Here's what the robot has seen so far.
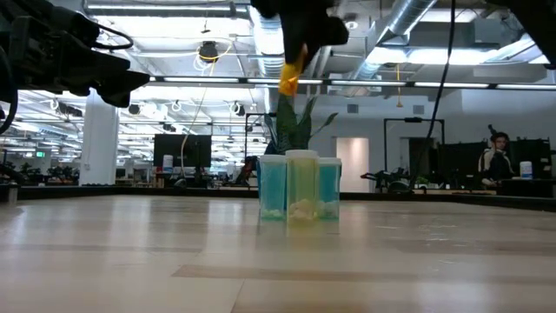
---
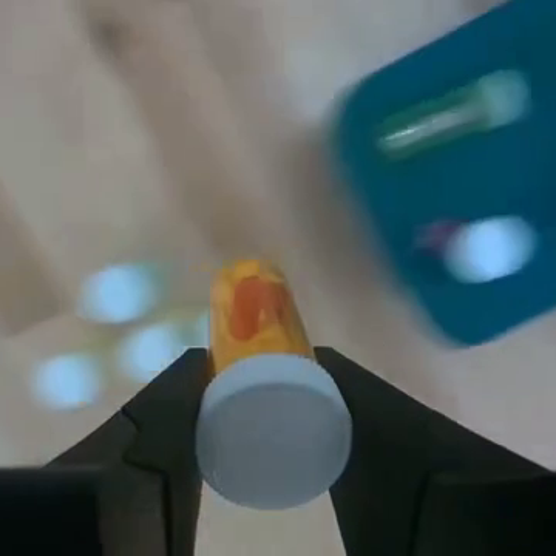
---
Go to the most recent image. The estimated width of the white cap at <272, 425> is 0.9 inches.
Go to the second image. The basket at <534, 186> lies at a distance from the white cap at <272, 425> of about 10.5 inches.
